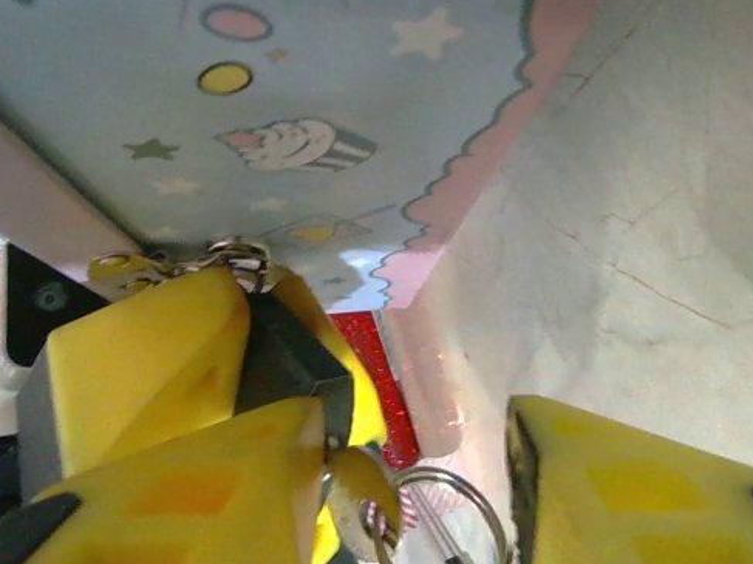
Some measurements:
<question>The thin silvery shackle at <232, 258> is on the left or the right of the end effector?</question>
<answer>left</answer>
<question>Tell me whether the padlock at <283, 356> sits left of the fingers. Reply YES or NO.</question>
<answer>YES</answer>
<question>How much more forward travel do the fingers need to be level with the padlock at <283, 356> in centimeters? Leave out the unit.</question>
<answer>0.9</answer>
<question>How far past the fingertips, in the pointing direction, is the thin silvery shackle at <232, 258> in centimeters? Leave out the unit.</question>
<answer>3.4</answer>
